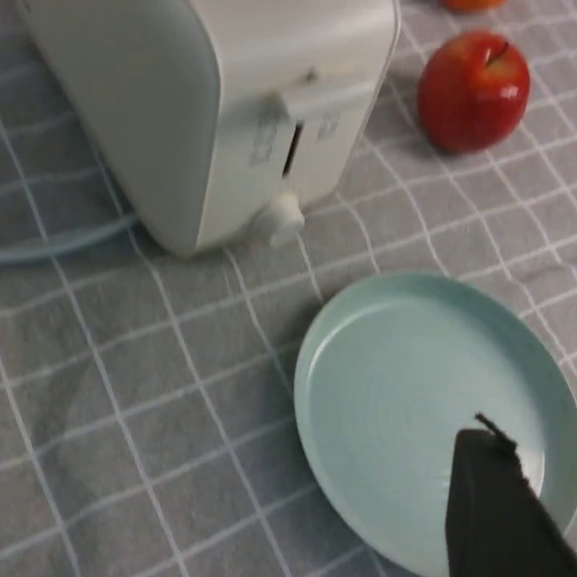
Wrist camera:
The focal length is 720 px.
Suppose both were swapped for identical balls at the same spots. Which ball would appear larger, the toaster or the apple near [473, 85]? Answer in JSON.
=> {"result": "the toaster"}
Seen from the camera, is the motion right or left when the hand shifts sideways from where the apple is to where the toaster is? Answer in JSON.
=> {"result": "left"}
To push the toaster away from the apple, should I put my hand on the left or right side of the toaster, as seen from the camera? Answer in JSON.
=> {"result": "right"}
